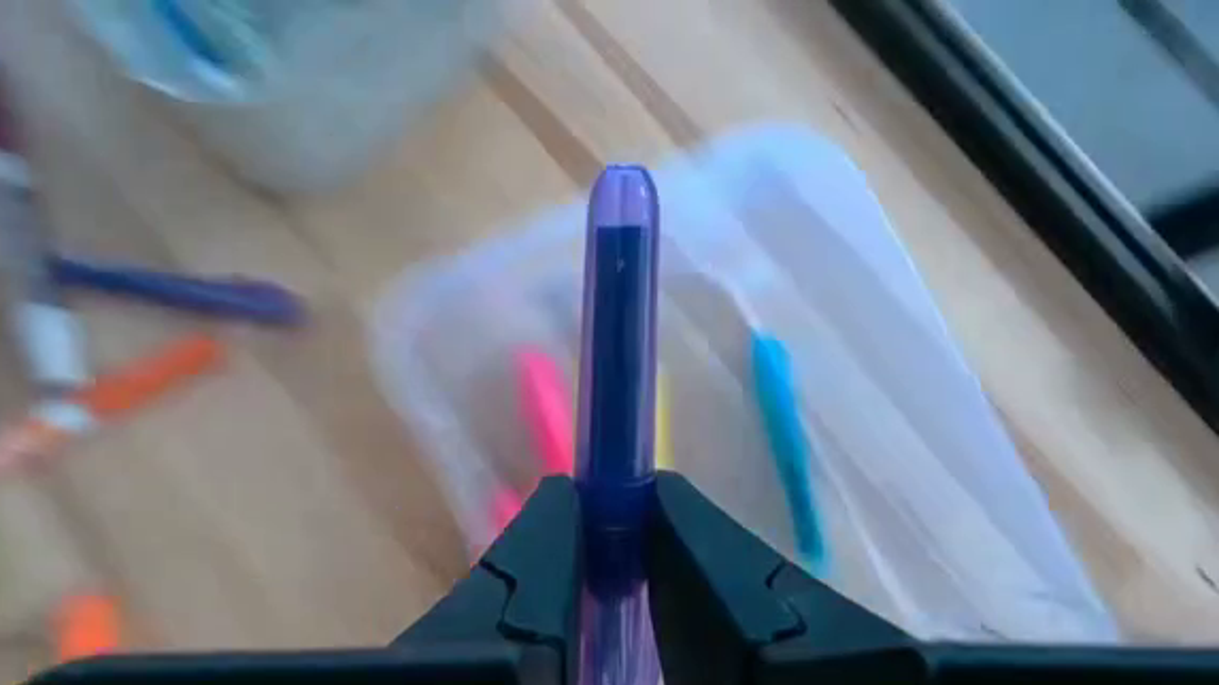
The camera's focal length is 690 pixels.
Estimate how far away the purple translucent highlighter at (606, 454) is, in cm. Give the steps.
Actual span ≈ 1.0 cm
Edge pixels: (575, 454), (654, 454)
Span in pixels = 654 - 575 = 79 px
Depth = focal length × actual span / span in pixels = 690 × 1.0 / 79 = 8.7 cm
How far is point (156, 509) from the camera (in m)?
0.233
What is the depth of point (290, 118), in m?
0.221
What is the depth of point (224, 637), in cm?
22.8
